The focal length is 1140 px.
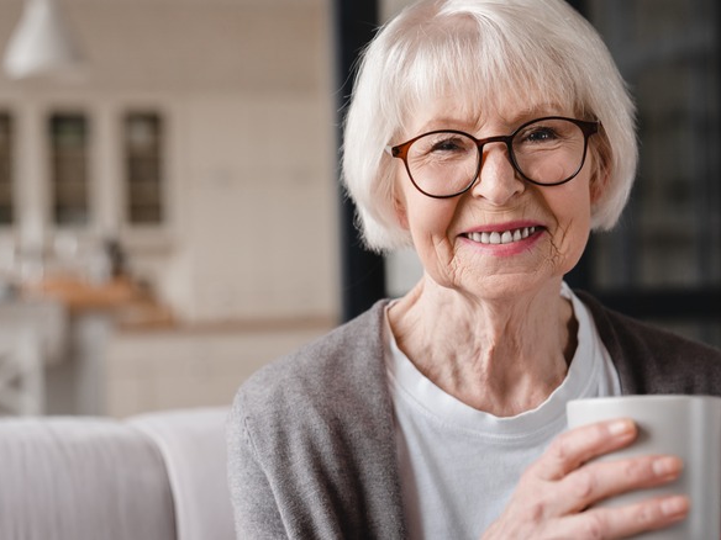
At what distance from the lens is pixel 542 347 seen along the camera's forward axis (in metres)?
1.05

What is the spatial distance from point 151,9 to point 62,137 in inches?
37.1

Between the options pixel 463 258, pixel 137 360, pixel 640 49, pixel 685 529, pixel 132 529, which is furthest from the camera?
pixel 137 360

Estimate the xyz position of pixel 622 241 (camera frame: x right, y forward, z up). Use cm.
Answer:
(64, 275, 7)

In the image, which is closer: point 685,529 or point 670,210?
point 685,529

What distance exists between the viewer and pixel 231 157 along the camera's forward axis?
672 centimetres

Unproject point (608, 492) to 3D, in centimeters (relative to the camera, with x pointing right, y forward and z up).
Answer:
(15, 70, -14)

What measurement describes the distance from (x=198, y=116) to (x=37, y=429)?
5.68 m

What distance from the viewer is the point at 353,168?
3.35ft

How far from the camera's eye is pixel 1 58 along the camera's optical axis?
22.2 feet

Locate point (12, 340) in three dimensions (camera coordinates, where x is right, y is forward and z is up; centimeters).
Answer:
(-141, 466, -29)

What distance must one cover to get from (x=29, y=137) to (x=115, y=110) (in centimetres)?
52

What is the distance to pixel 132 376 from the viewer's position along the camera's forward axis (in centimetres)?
513

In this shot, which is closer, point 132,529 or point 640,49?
point 132,529

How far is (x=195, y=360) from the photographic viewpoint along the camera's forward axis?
5220 mm

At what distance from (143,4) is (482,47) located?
6.29 meters

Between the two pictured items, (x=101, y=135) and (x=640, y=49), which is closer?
(x=640, y=49)

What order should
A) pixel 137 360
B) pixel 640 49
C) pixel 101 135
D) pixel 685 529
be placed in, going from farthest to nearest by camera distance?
pixel 101 135, pixel 137 360, pixel 640 49, pixel 685 529

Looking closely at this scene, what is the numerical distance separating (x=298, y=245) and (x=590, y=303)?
5.69 metres

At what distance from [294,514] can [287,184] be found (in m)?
5.89

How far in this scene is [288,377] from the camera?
3.29 ft

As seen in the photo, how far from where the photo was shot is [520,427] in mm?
1000

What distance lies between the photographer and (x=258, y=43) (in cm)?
695
